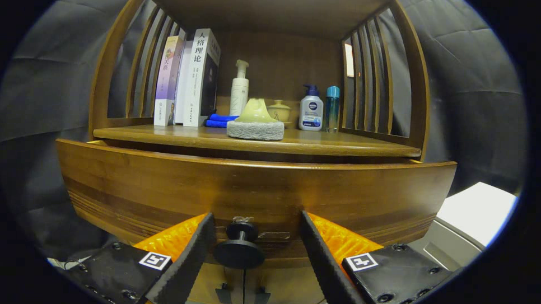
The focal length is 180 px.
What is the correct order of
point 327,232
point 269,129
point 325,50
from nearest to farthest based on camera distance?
point 327,232
point 269,129
point 325,50

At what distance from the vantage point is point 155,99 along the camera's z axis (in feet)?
1.051

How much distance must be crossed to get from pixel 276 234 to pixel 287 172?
70mm

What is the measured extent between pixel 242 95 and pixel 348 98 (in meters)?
0.315

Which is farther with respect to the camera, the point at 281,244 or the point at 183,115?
the point at 183,115

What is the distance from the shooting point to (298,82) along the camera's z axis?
528mm

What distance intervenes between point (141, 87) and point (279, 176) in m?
0.390

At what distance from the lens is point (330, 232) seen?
11.3 centimetres

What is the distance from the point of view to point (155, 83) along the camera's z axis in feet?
1.174

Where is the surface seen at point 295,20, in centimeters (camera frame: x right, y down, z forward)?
(8.0, -43.0, 39.5)

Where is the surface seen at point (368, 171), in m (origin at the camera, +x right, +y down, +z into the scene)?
(0.086, 0.021, 0.145)

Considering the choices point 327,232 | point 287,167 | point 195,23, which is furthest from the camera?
point 195,23

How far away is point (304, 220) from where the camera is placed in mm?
138

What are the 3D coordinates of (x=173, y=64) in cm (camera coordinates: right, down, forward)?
(-20.9, -21.8, 31.6)

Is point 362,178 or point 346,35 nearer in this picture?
point 362,178

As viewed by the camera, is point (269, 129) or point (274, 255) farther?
point (269, 129)

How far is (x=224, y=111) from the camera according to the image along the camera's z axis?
0.525 meters

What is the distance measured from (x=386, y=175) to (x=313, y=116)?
1.114ft

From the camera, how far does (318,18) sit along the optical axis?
361mm

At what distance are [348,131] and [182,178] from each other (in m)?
0.472

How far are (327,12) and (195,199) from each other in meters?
0.540

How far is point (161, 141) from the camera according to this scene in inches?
8.00

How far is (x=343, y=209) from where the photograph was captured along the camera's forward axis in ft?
0.499
